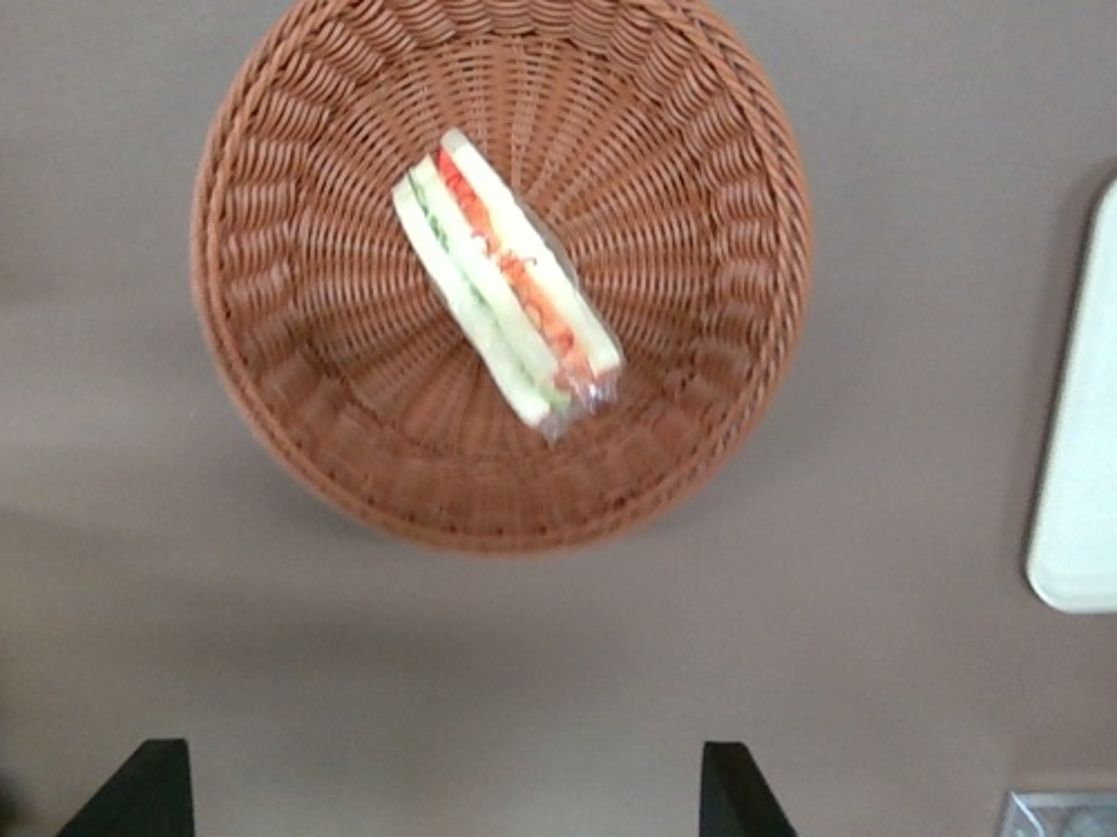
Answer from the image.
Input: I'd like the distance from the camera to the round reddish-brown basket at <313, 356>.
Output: It's 0.467 m away.
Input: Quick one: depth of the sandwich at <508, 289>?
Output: It's roughly 0.374 m from the lens.
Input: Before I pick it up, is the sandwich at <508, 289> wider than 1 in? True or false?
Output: true
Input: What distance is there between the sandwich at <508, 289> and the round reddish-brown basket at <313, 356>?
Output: Roughly 0.142 m in a straight line.
